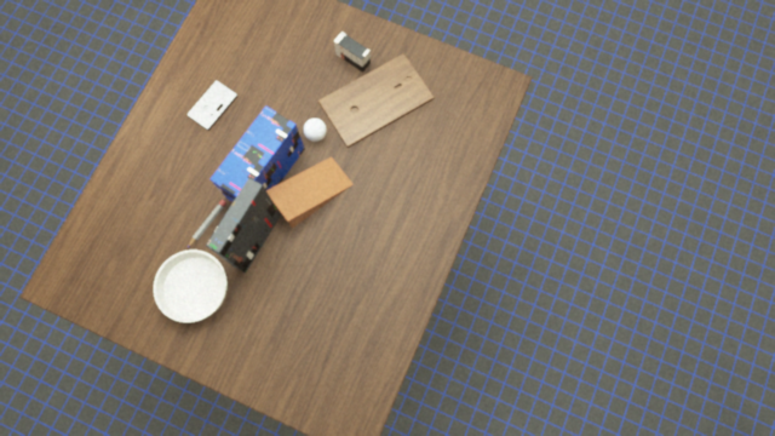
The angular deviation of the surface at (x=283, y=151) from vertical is 1°.
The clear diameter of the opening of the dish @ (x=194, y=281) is 11.3 cm.
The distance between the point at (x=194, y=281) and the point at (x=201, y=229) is 9.0 cm.
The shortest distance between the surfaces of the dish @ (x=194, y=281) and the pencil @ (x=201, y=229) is 1.7 cm.
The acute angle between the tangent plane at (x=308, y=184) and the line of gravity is 69°.
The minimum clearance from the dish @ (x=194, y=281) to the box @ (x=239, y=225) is 1.3 cm.
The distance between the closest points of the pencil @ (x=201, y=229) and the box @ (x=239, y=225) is 6.9 cm.
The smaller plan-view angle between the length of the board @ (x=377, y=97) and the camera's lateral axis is 31°.
